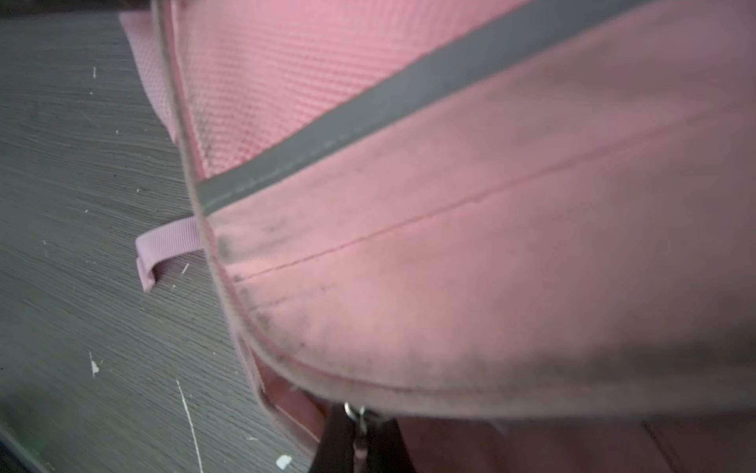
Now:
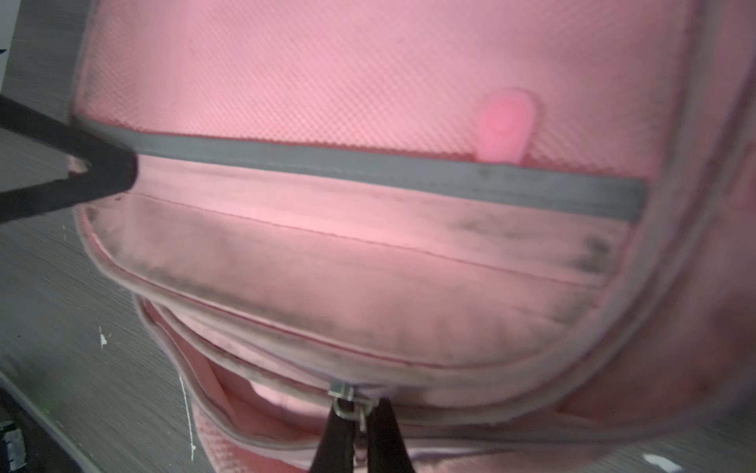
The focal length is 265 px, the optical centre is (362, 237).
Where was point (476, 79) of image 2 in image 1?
out of view
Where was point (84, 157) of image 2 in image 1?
moved
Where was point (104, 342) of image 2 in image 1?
[96, 370]
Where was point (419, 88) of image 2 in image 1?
out of view
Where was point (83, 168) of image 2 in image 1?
moved
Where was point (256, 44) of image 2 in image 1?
out of view
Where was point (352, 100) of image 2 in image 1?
out of view
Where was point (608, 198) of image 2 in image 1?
out of view
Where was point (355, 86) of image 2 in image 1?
out of view
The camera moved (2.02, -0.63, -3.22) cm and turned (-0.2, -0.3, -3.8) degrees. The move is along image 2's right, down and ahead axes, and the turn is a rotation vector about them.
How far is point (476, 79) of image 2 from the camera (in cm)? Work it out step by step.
Match in image 1: out of view, so can't triangulate
Depth ≈ 6.5 cm
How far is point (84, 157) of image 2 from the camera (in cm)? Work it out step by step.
Match in image 1: it moved, so can't triangulate
Depth ≈ 9.2 cm
